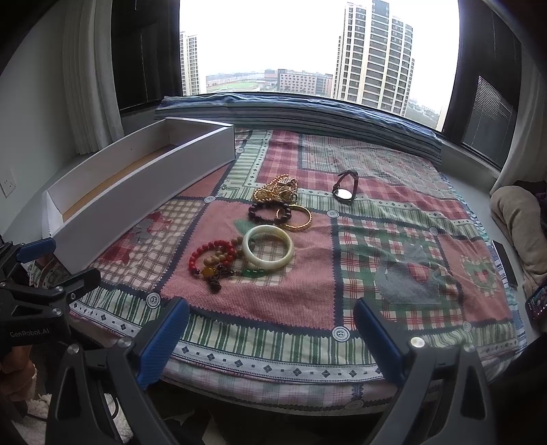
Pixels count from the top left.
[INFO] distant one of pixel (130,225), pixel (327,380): pixel (130,225)
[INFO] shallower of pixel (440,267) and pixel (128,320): pixel (128,320)
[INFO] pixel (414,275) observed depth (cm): 28
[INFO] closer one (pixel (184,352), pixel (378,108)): pixel (184,352)
